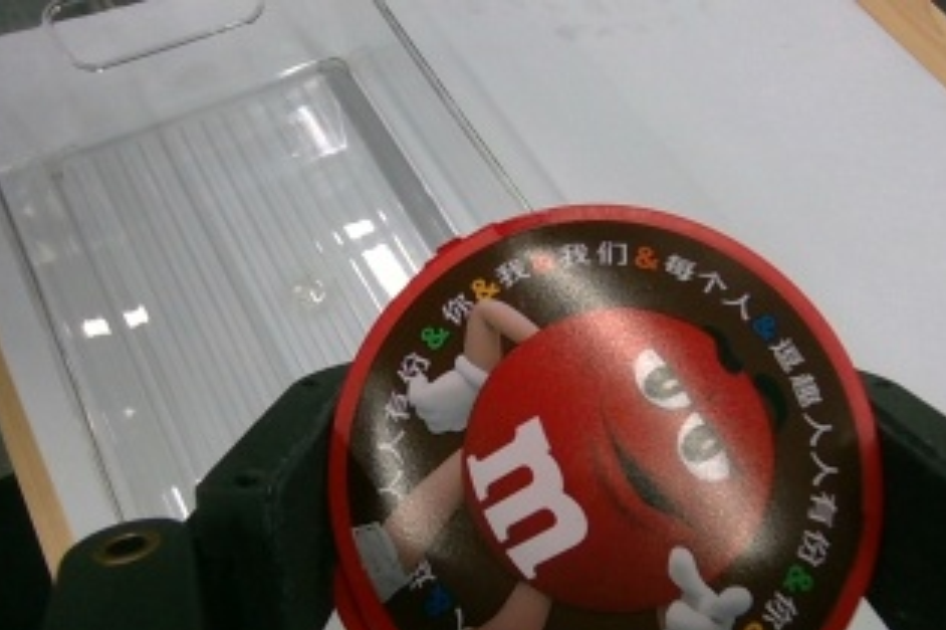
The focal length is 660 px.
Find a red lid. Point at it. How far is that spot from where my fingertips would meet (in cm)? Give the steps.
Where the fingertips would meet: pixel (583, 399), depth ~ 11.2 cm
Red lid: pixel (607, 450), depth ~ 6.6 cm
Forward = object depth - fingertip depth = 6.6 - 11.2 = -4.6 cm
Right of the fingertips ~ -0.1 cm
Down from the fingertips ~ 0.3 cm
Distance = sqrt(forward**2 + right**2 + down**2) = sqrt((-4.6)**2 + (-0.1)**2 + 0.3**2) = 4.6 cm
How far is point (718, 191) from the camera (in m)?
0.34
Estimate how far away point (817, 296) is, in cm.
31.7
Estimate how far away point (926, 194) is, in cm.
34.9
